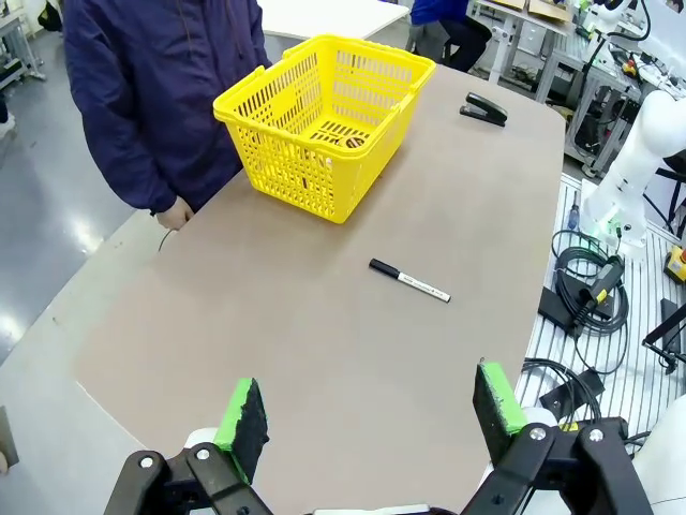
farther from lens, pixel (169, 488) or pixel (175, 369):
pixel (175, 369)
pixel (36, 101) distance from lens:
261.1 cm
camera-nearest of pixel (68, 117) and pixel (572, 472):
pixel (572, 472)
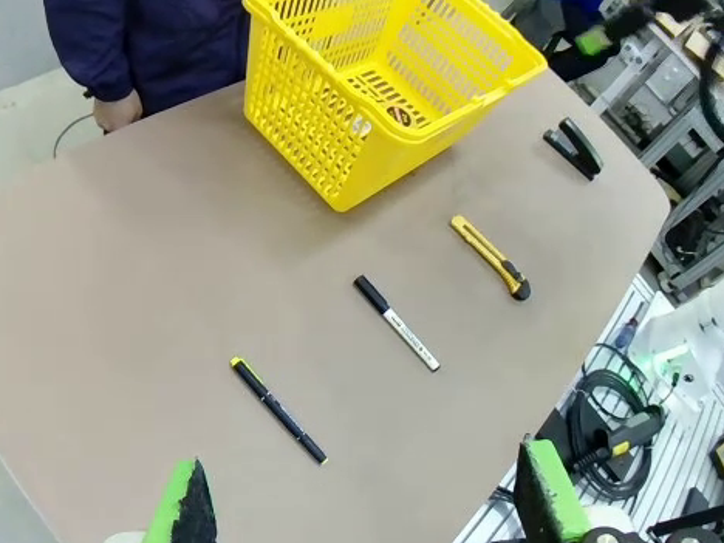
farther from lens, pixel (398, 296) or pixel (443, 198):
pixel (443, 198)
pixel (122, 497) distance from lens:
42.9 cm
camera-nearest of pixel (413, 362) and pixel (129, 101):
pixel (413, 362)
